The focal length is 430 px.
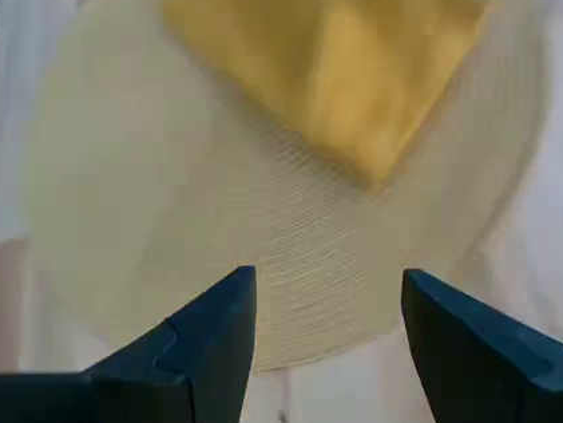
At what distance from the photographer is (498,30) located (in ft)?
0.824

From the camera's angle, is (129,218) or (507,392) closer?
(507,392)

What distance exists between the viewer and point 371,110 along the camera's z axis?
0.844ft

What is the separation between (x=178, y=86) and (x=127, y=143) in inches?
2.21

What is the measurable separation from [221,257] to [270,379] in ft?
0.248

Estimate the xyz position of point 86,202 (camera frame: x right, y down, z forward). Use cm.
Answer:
(-13.9, -0.6, 31.3)

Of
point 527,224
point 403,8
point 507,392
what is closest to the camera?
point 507,392

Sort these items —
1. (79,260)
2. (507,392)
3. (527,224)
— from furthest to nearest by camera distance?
(79,260) > (527,224) > (507,392)

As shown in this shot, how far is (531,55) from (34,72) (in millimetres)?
384

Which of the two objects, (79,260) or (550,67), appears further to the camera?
(79,260)

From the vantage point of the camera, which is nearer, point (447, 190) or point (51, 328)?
point (447, 190)

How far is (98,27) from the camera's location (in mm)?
376

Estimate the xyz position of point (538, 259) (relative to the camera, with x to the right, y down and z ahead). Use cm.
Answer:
(12.5, 2.3, 20.7)

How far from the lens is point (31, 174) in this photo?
1.117 ft

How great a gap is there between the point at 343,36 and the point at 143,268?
19.1 cm

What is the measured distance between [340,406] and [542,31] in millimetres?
233

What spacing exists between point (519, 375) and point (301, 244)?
19.0 centimetres

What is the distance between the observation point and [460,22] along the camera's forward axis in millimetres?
256

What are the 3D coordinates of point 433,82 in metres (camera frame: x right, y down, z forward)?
(0.089, -0.075, 0.253)

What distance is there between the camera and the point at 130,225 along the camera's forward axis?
0.961ft

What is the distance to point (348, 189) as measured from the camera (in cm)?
25.1

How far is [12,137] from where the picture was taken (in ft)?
1.188

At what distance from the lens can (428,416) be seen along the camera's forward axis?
0.200 meters
